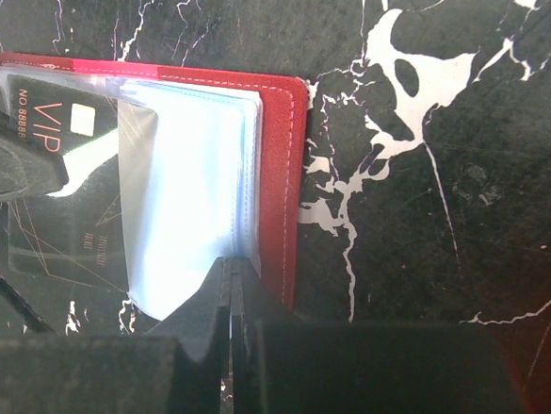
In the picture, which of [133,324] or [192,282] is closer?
[192,282]

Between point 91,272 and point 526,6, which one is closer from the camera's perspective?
point 526,6

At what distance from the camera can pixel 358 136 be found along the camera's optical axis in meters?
0.120

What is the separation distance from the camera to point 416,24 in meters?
0.104

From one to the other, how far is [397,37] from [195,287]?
4.44 inches

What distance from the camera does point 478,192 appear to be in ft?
0.362

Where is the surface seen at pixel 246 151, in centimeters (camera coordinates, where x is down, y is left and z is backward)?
(-1.7, 1.0, -12.9)

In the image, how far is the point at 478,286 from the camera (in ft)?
0.390

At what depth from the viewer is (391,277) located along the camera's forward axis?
0.428 ft

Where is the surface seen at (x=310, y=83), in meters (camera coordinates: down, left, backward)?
(-0.036, -0.010, -0.121)

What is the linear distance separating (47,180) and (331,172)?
0.346ft

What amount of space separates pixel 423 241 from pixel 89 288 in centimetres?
17.7

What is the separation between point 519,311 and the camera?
0.380 feet

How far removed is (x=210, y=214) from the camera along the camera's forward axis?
14.4cm

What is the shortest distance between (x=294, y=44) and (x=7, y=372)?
11.1 centimetres

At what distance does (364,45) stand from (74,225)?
5.53 inches

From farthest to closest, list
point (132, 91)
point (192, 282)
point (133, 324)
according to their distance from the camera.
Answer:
point (133, 324) > point (192, 282) > point (132, 91)

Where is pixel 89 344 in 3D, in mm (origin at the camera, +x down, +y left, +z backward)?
(11, 15, -32)

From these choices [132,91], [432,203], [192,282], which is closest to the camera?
[432,203]

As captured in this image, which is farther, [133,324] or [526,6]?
[133,324]

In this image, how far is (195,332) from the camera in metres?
0.077

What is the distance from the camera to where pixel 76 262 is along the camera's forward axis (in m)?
0.188

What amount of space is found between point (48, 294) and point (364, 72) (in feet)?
0.768
